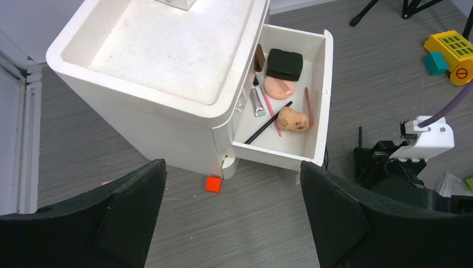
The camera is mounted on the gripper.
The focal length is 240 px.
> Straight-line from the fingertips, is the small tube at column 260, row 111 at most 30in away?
Yes.
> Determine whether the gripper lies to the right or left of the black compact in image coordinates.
left
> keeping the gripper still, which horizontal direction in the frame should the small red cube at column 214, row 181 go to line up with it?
right
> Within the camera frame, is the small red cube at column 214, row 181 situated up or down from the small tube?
down
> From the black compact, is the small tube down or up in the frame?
down
